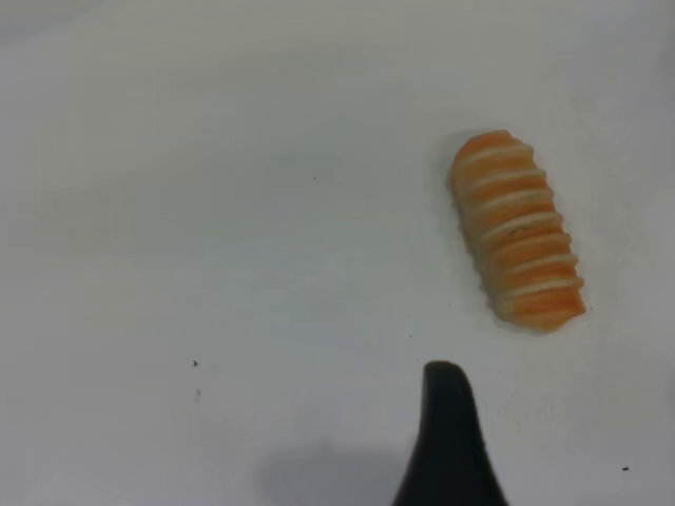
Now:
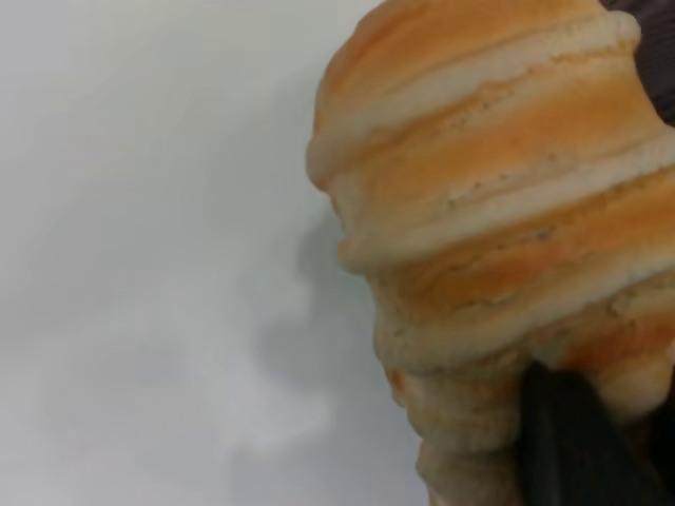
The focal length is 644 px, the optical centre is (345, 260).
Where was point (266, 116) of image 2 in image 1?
[564, 84]
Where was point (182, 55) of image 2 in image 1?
[523, 40]
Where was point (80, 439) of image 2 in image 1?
[418, 222]
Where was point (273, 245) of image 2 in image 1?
[552, 153]
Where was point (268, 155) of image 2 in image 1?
[560, 105]
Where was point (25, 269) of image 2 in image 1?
[408, 129]
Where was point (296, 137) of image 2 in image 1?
[580, 99]
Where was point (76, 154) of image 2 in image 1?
[449, 78]
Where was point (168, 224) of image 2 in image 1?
[492, 126]
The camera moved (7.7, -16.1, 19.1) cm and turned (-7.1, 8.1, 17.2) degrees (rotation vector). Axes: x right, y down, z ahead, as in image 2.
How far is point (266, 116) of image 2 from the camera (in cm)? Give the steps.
Same point in image 1: (564, 84)
Lens distortion: small
With the camera's turn undone = (564, 84) rotated by (7.1, -8.1, -17.2) degrees = (402, -42)
Parallax in y = -42 - 116 = -158 px
Pixels from centre = -42 - 260 = -302 px
Depth = (focal length * move down - pixels from centre * move ahead) / parallax = (644 * (-16.1) - (-302) * 19.1) / (-158) = (-10368.4 - (-5768.2)) / (-158) = -4600.2 / (-158) = 29.1 cm
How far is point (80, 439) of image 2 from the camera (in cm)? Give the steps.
Same point in image 1: (418, 222)
Lens distortion: small
With the camera's turn undone = (418, 222) rotated by (7.1, -8.1, -17.2) degrees = (302, 136)
Parallax in y = 136 - 439 = -303 px
Pixels from centre = 136 - 260 = -124 px
Depth = (focal length * move down - pixels from centre * move ahead) / parallax = (644 * (-16.1) - (-124) * 19.1) / (-303) = (-10368.4 - (-2368.4)) / (-303) = -8000 / (-303) = 26.4 cm
